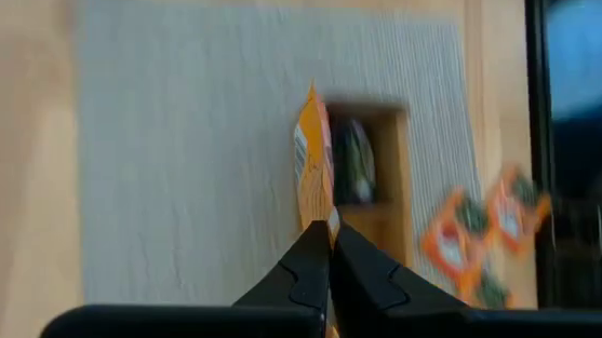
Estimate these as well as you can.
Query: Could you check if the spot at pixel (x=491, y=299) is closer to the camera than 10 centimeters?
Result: no
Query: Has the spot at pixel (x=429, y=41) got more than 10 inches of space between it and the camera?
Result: yes
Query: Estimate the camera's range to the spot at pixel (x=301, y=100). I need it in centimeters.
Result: The depth is 30.9 centimeters.
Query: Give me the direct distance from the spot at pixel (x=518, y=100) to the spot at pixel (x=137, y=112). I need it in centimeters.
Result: Best guess: 40.0 centimeters.
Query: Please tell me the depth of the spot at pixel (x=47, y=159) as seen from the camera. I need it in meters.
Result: Depth: 0.239 meters.
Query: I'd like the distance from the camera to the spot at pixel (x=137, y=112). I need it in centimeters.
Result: Somewhere near 26.3 centimeters.
